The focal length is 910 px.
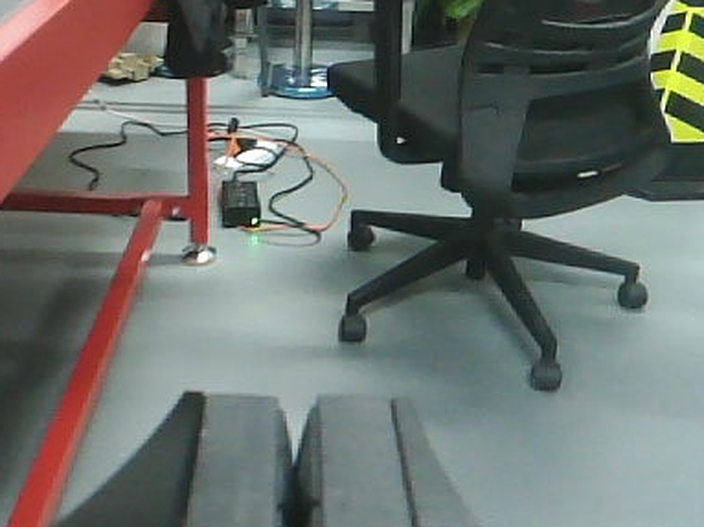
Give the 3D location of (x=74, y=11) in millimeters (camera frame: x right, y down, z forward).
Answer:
(-265, -241, 848)

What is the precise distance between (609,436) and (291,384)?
55.8 centimetres

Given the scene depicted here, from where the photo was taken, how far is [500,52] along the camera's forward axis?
1.411m

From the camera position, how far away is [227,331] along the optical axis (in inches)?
71.68

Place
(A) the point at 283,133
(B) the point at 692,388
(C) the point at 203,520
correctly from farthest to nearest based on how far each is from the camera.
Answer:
(A) the point at 283,133 → (B) the point at 692,388 → (C) the point at 203,520

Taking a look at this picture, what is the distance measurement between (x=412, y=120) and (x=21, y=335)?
857 mm

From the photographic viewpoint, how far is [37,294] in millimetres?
1877

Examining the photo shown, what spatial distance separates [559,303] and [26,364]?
1.111m

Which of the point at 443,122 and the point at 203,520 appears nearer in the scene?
the point at 203,520

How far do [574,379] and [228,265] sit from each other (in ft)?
2.626

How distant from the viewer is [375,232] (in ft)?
7.466

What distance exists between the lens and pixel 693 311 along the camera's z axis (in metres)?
2.002

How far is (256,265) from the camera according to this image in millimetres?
2082

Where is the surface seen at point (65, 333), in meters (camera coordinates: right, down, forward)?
(-0.566, 0.138, 1.752)

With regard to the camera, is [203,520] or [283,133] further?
[283,133]

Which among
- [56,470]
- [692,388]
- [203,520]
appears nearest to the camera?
[203,520]

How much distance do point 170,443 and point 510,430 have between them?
1.531 metres

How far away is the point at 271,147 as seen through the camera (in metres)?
2.728

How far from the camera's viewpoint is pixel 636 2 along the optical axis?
1409mm

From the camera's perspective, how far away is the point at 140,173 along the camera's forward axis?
2.474 meters

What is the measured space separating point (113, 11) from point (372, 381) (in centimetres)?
92.8

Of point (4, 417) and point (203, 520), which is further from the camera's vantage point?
point (4, 417)

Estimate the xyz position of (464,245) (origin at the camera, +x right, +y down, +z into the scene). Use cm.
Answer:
(23.5, -3.9, 193.7)
